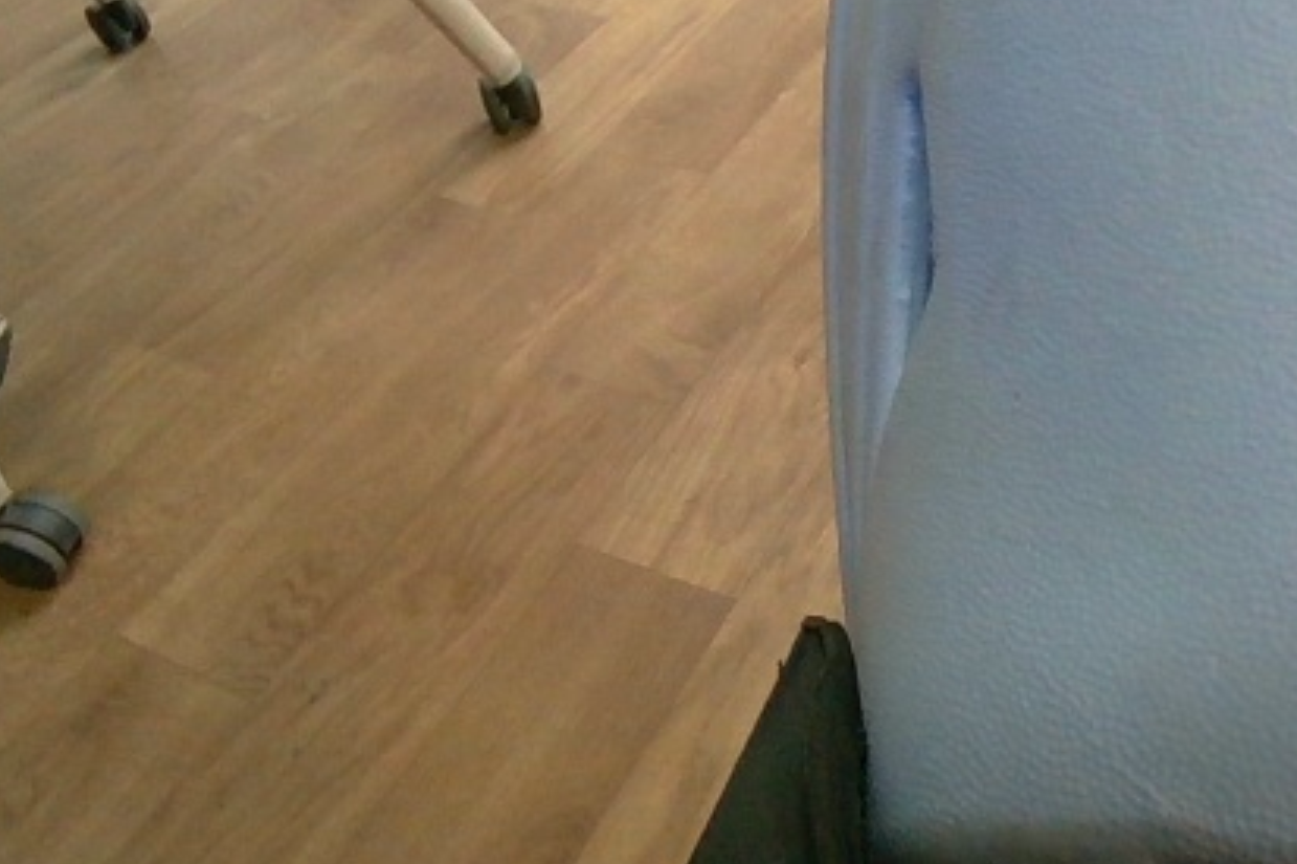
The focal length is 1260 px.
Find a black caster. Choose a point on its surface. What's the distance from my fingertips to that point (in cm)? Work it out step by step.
Where the fingertips would meet: at (867, 659), depth ~ 10.2 cm
Black caster: at (29, 548), depth ~ 75.5 cm
Ahead = object depth - fingertip depth = 75.5 - 10.2 = 65.3 cm
Right of the fingertips ~ -45.1 cm
Down from the fingertips ~ 7.1 cm
Total distance = sqrt(ahead**2 + right**2 + down**2) = sqrt(65.3**2 + (-45.1)**2 + 7.1**2) = 79.7 cm
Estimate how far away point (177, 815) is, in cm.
64.8
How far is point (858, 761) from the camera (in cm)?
7.4
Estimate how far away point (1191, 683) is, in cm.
6.4
